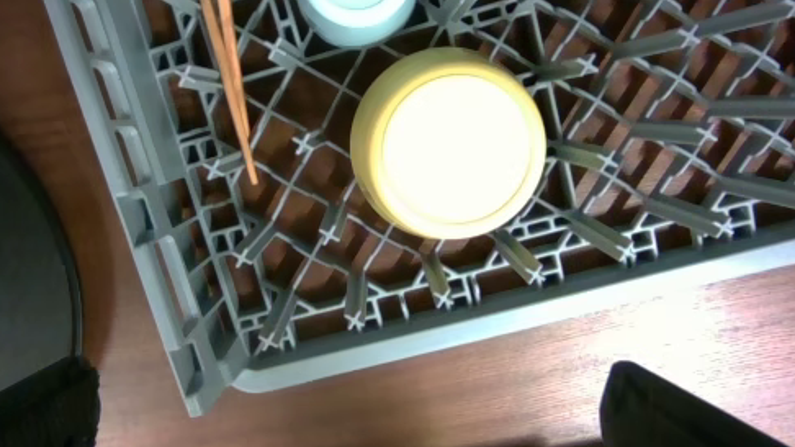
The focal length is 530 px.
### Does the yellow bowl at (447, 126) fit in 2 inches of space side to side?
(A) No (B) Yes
A

